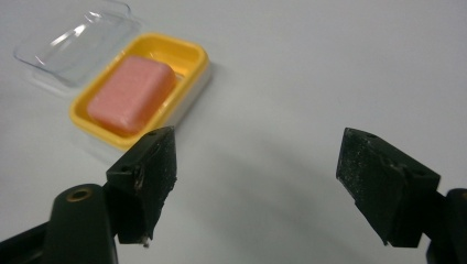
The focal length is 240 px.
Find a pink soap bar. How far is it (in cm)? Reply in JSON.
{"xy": [131, 95], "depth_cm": 21.5}
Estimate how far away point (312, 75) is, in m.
0.262
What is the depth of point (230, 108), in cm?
24.9
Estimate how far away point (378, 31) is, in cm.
28.6
